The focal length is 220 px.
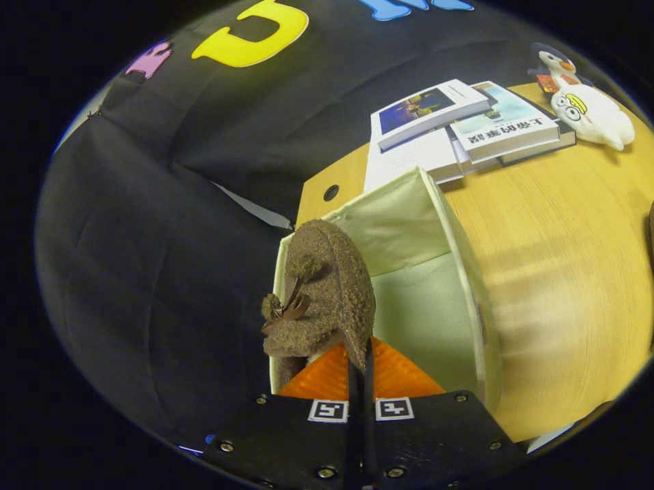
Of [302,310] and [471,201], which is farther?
[471,201]

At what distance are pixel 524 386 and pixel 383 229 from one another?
292 millimetres

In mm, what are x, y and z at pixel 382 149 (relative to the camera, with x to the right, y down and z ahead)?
(99, -212, 383)

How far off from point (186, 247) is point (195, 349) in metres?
0.40

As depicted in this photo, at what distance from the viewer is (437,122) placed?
0.965ft

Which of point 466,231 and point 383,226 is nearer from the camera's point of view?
point 383,226

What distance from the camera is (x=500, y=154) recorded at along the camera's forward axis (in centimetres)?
22.7

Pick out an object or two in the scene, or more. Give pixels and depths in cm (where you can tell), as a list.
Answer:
- white plush toy (590,112)
- brown fuzzy shoe (321,292): 13.9 cm
- desk (552,271): 16.1 cm
- storage box (464,271)

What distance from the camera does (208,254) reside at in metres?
0.75

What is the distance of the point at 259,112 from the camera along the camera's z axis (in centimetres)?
57.1

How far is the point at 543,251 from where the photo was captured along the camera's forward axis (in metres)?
0.18

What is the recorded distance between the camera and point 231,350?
640 millimetres

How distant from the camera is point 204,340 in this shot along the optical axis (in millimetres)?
593

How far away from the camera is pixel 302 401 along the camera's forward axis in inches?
2.58

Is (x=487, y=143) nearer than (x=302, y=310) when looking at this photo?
No

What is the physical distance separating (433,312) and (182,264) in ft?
2.50

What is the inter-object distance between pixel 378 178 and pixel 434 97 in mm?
241

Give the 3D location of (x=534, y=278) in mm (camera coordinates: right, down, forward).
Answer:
(245, 44, 179)
